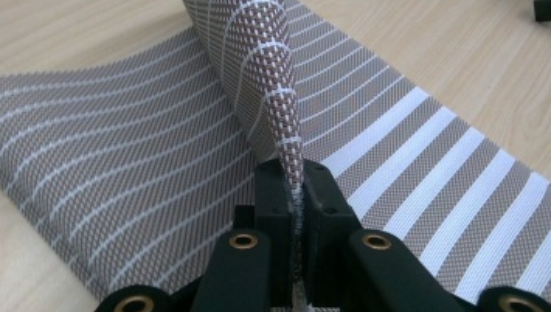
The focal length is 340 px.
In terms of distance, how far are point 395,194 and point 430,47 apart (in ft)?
0.498

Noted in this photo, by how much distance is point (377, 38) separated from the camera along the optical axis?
27.8cm

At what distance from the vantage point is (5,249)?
0.148 m

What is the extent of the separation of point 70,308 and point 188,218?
0.063m

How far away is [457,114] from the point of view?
0.247 m

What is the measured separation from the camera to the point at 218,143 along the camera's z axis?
19.0 cm

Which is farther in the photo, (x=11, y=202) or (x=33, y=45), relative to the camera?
(x=33, y=45)

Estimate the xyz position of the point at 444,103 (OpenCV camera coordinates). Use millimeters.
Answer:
(122, -38, 251)

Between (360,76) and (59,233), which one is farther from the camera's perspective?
(360,76)

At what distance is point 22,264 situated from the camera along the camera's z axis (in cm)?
14.6

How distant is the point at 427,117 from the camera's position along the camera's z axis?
23.8 centimetres

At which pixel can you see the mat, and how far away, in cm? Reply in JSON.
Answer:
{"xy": [123, 157], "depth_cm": 16.7}

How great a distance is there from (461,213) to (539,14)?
24.1 cm

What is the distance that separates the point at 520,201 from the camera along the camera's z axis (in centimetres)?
21.3

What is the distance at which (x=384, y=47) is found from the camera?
0.896 feet

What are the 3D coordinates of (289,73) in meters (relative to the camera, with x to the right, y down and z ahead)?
(0.004, -0.026, 0.110)

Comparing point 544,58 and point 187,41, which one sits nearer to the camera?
point 187,41

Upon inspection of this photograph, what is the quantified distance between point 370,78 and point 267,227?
0.198 metres
